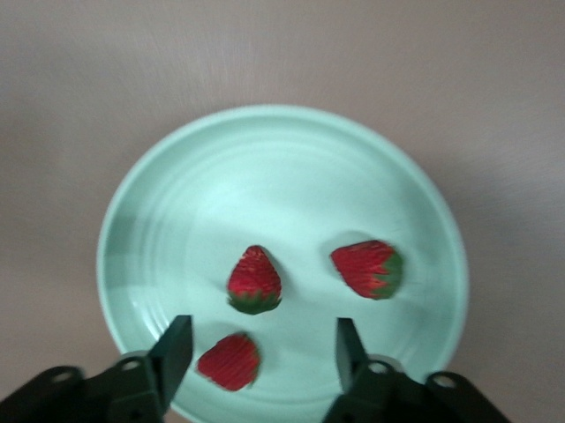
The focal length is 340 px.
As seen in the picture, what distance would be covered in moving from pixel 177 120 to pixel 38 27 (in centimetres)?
9.2

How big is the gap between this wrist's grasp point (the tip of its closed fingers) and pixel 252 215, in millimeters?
71

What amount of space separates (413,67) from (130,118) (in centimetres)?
16.1

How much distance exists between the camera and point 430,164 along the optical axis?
18.9cm

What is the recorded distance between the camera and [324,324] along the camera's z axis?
0.208m

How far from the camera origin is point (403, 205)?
18.1 cm

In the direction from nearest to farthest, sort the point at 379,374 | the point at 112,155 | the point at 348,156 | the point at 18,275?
the point at 379,374 < the point at 348,156 < the point at 112,155 < the point at 18,275

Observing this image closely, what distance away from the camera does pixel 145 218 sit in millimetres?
195

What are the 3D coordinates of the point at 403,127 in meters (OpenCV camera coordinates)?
(0.064, -0.048, 0.186)

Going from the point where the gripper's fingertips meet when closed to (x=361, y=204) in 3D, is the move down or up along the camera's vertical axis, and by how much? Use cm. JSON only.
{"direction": "up", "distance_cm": 6.8}

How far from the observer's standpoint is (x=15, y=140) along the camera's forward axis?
0.208m

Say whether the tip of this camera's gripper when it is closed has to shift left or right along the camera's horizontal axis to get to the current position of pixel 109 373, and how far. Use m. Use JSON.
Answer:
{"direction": "left", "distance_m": 0.046}

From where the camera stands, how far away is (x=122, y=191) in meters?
0.180

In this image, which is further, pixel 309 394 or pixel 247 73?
pixel 309 394

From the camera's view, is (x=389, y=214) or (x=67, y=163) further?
(x=67, y=163)

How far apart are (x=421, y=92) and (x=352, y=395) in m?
0.155

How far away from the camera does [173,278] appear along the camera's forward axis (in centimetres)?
20.9

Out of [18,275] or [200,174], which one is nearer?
[200,174]

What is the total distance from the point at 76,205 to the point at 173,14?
0.129 m

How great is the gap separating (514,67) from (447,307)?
0.429 ft

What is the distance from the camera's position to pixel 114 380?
105 mm

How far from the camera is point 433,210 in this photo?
0.173 m

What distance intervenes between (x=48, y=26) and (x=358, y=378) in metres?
0.237

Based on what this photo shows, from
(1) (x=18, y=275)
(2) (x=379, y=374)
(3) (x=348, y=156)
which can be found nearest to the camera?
(2) (x=379, y=374)

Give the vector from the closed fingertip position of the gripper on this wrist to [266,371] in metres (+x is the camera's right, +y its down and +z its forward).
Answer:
(-0.002, 0.038, 0.055)

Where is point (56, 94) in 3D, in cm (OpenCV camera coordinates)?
(-13.4, -7.1, 19.9)

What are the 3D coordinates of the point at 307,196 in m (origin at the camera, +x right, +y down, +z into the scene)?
(0.013, -0.011, 0.192)
